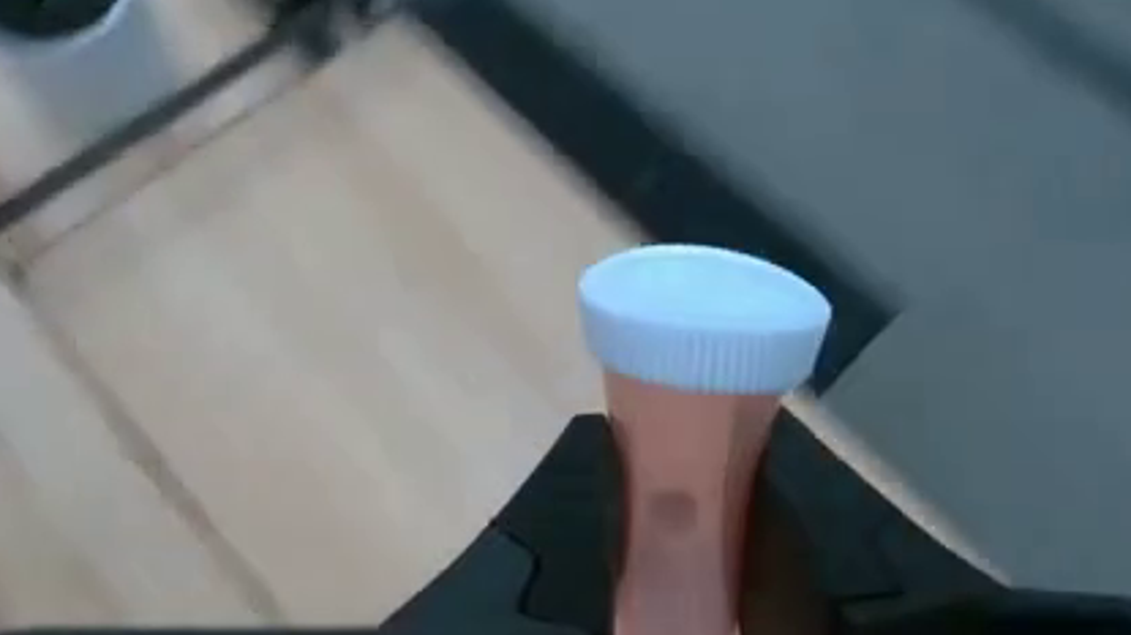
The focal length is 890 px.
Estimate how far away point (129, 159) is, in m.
0.354
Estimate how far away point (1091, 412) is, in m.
1.349
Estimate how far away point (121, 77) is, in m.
0.517
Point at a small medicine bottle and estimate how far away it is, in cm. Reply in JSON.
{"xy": [674, 486], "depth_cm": 9.2}
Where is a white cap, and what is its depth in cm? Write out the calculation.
Position in the image: (699, 320)
Edge pixels: (579, 303), (827, 334)
Apparent span = √((827 - 579)² + (334 - 303)²) = 250 px
True span ≈ 2.6 cm
Distance = focal length × true span / apparent span = 890 × 2.6 / 250 = 9.3 cm
